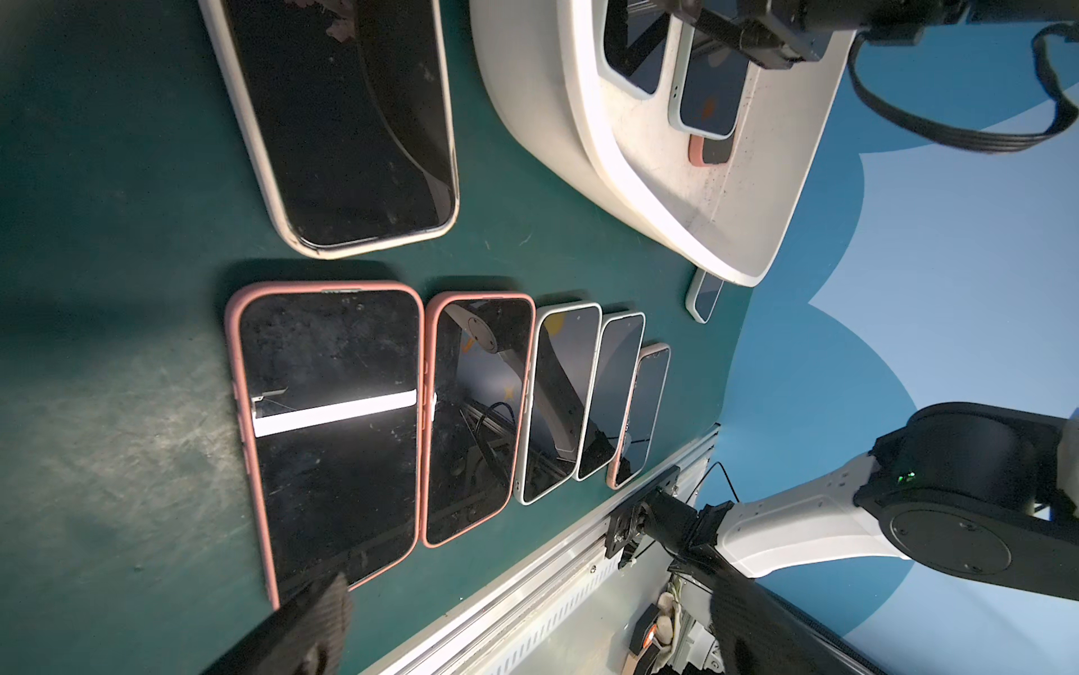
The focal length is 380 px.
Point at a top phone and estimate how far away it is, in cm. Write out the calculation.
Pixel: (339, 92)
Edges: (242, 132), (450, 108)
Apparent size = √((450 - 242)² + (132 - 108)²) = 209 px
Real size ≈ 7.6 cm
Distance from the camera = focal length · real size / apparent size = 380 · 7.6 / 209 = 13.8 cm
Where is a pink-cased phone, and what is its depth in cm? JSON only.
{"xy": [249, 293], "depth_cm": 12.9}
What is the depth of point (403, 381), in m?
0.185
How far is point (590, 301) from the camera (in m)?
0.282
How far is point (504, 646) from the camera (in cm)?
36.0
